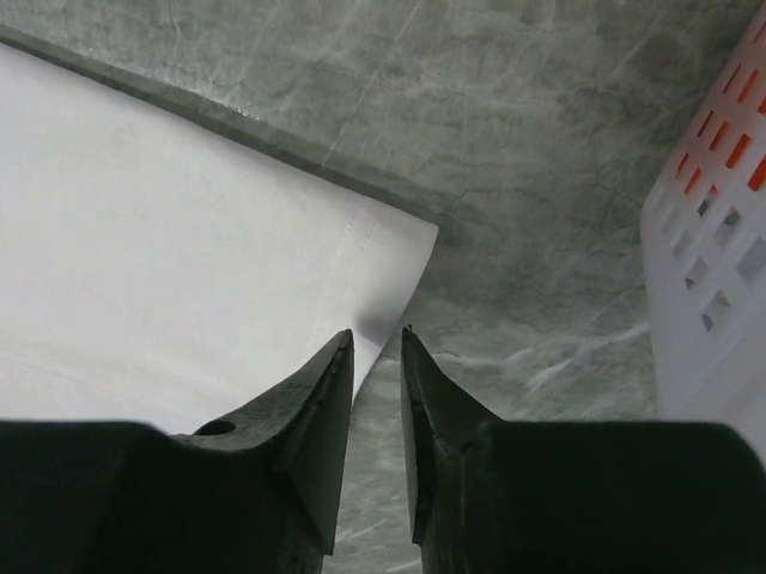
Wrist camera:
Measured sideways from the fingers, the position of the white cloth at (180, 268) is 3 inches left.
